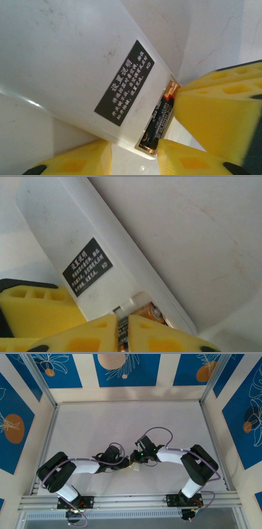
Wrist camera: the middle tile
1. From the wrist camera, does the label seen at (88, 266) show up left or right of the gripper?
Going by the photo, left.
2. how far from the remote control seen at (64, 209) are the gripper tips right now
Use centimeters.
About 6.6 cm.
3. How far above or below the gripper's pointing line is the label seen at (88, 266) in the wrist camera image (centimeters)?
Jog 1.7 cm up.
